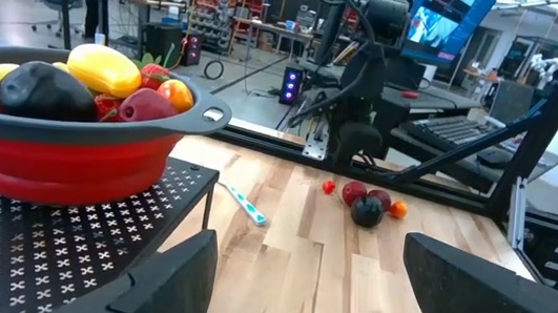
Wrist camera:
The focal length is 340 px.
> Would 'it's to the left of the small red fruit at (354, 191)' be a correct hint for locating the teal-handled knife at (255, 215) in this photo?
yes
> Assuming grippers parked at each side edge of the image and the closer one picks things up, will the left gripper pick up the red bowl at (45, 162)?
yes
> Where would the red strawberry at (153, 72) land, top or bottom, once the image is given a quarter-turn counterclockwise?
bottom
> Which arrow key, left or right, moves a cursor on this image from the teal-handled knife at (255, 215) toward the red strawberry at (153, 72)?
left
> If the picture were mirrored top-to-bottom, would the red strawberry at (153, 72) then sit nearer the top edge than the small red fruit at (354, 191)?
no
